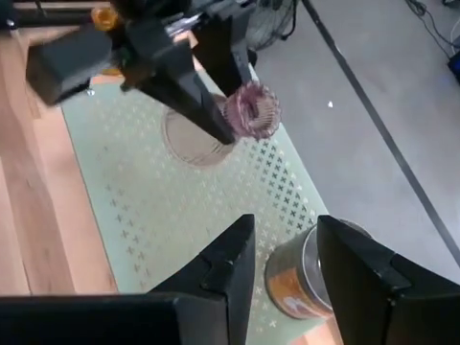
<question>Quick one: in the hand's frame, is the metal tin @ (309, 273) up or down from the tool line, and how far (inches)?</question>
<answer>4 down</answer>
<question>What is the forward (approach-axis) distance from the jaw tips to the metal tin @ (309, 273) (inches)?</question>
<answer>4</answer>
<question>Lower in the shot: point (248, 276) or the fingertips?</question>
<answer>point (248, 276)</answer>
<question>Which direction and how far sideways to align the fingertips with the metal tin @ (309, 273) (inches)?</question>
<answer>1 right</answer>
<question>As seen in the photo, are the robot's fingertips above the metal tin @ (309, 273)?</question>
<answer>yes</answer>
